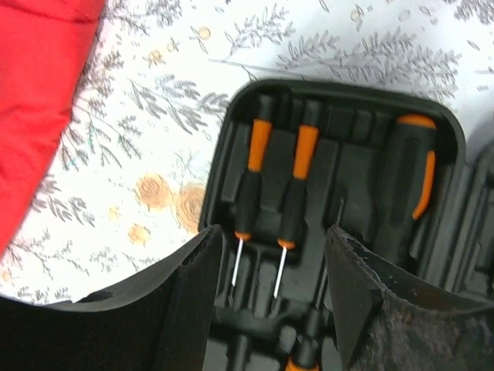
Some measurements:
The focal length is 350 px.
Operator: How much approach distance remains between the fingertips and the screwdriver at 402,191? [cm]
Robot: 4.5 centimeters or so.
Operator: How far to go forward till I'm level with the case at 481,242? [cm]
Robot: 2.6 centimeters or so.
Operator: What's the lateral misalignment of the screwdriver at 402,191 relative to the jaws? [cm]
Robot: About 7.3 centimeters right.
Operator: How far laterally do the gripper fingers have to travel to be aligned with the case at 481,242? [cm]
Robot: Best guess: 12.2 centimeters right.
